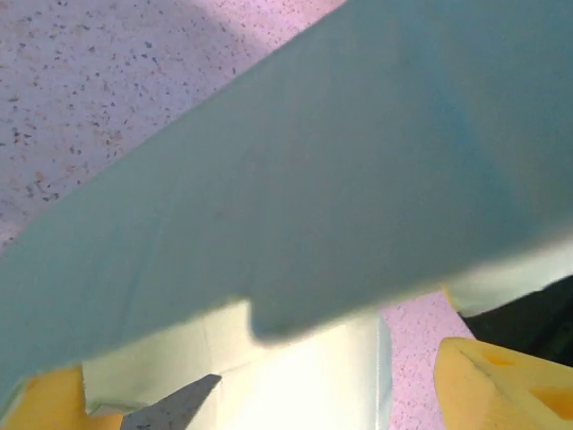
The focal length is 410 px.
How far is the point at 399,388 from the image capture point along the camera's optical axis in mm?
369

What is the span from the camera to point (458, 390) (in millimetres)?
83

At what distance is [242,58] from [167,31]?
68 millimetres

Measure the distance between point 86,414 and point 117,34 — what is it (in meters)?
0.199

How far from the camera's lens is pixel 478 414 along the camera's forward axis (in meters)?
0.076

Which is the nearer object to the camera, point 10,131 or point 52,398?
point 52,398

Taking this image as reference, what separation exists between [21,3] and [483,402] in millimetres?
222

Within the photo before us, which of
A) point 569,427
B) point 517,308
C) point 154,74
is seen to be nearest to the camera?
point 569,427

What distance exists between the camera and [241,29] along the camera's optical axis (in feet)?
1.016

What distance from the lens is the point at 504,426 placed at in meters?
0.067

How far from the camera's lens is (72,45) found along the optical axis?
0.627ft

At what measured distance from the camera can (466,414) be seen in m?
0.080

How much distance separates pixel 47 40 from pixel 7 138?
54 mm

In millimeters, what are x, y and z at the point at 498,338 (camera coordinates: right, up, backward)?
(95, -55, -186)

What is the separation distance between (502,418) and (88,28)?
227mm

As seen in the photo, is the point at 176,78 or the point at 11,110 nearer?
the point at 11,110

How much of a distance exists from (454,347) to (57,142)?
171 millimetres

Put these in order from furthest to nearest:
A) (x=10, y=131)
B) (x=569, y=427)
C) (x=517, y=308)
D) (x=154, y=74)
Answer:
(x=154, y=74), (x=517, y=308), (x=10, y=131), (x=569, y=427)

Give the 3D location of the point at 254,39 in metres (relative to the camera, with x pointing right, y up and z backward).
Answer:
(-0.025, 0.137, -0.319)

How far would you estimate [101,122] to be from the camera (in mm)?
195

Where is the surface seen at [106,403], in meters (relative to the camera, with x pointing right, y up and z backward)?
(-0.036, -0.038, -0.082)

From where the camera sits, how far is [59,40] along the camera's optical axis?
0.187 m
